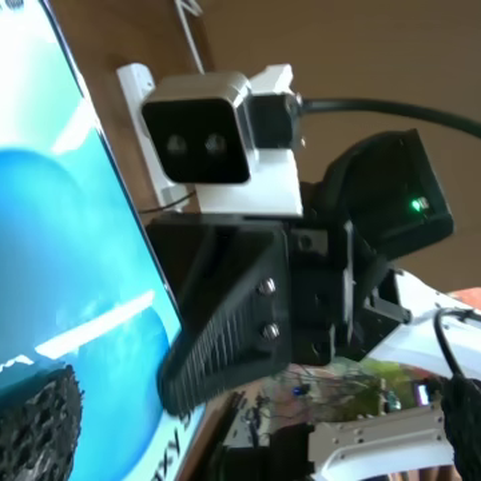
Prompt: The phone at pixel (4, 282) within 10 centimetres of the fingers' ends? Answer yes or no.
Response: yes

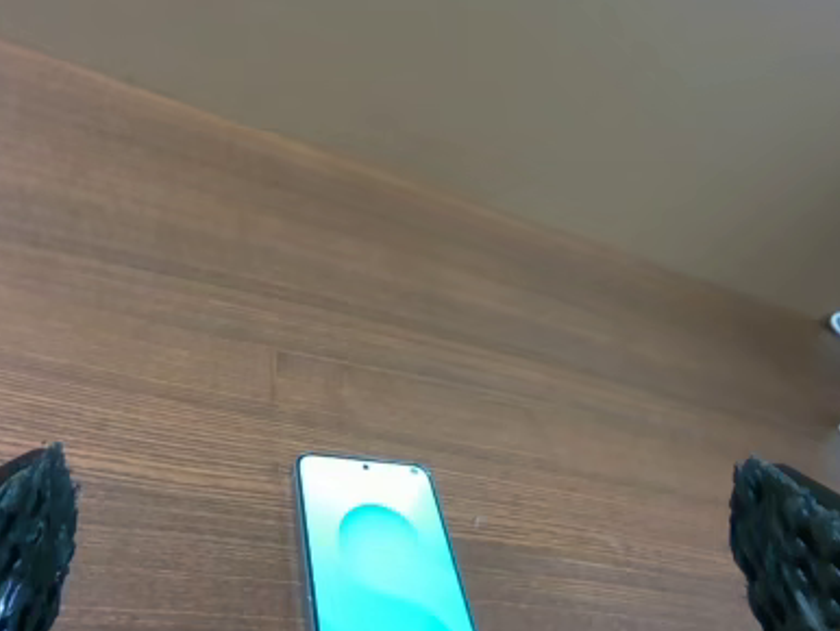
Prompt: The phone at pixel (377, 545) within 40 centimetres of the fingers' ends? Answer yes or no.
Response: yes

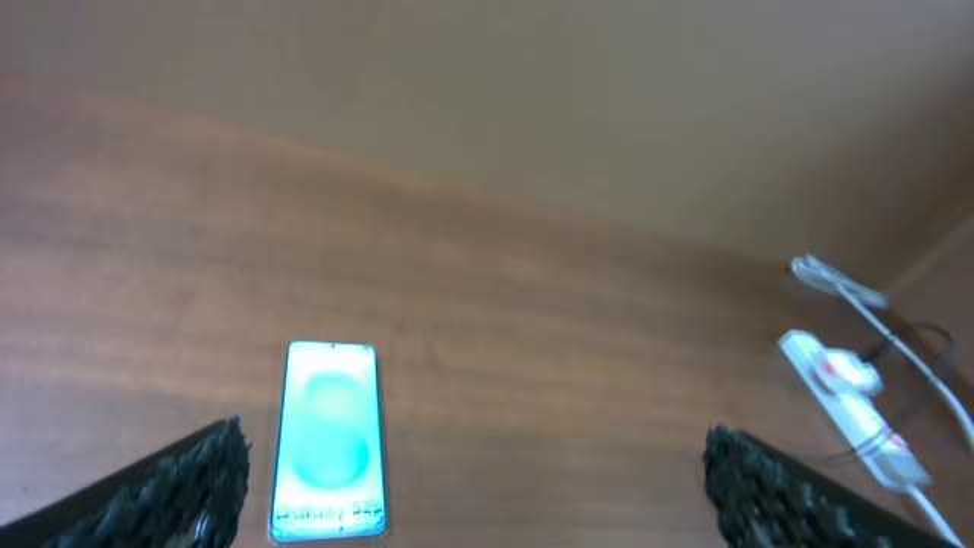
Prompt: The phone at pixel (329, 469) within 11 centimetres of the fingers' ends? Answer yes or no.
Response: no

